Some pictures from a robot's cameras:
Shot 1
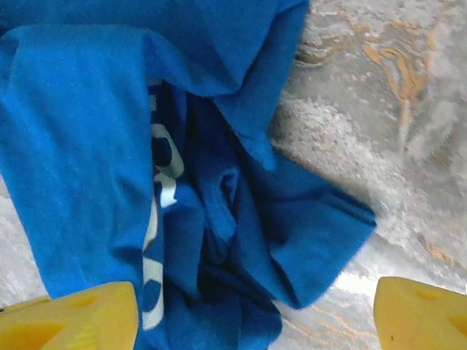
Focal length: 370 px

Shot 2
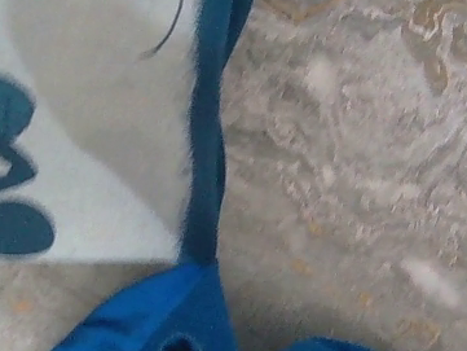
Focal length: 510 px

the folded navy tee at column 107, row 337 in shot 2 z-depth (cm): 21.9
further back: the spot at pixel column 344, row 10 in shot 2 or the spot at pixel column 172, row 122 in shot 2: spot at pixel column 344, row 10 in shot 2
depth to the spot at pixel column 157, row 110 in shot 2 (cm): 13.0
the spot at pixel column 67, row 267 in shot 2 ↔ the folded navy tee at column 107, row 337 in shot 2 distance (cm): 3.8
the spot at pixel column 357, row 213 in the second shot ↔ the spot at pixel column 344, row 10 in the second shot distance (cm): 9.8
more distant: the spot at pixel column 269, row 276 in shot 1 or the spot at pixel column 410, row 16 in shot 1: spot at pixel column 269, row 276 in shot 1
